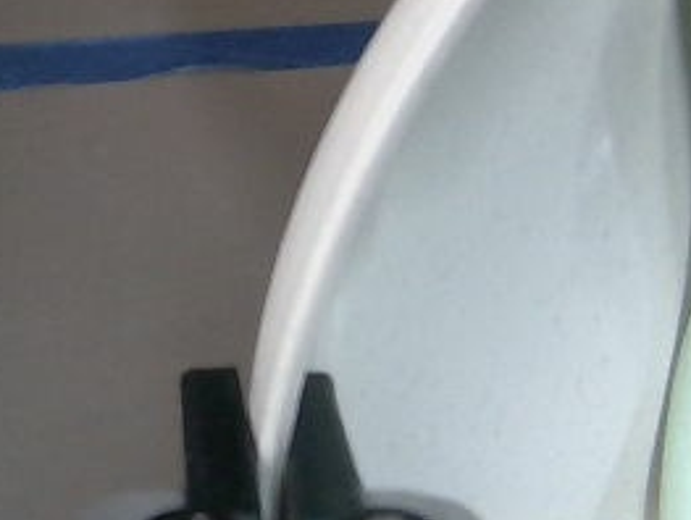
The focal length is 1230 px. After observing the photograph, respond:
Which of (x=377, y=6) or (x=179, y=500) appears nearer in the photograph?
(x=179, y=500)

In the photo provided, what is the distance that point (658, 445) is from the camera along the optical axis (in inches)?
8.44

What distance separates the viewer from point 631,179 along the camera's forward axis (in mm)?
180

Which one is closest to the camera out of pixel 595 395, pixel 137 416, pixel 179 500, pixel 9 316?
pixel 179 500

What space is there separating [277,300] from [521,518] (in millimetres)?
78

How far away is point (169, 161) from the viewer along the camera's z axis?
26.6 centimetres

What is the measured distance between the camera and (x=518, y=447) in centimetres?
19.5

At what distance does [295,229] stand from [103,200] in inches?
5.14

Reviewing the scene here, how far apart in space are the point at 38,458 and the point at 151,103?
92 millimetres

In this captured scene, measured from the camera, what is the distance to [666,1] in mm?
166

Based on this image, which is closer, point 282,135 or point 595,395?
point 595,395

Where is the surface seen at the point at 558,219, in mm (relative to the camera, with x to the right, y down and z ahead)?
(29, -6, 176)

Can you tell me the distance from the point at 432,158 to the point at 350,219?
0.023 metres

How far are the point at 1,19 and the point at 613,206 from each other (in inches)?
4.88

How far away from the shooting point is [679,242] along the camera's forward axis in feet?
0.631

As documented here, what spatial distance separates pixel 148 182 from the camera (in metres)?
0.266

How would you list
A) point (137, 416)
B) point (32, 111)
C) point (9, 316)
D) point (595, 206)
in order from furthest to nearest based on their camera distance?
point (137, 416) → point (9, 316) → point (32, 111) → point (595, 206)

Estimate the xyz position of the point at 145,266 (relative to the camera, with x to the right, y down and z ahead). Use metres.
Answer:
(-0.045, 0.002, 0.276)

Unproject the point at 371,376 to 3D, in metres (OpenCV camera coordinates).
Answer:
(0.003, 0.015, 0.168)

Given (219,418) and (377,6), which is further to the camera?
(377,6)

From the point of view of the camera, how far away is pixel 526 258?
0.580 ft

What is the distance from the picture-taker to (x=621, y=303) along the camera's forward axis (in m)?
0.193
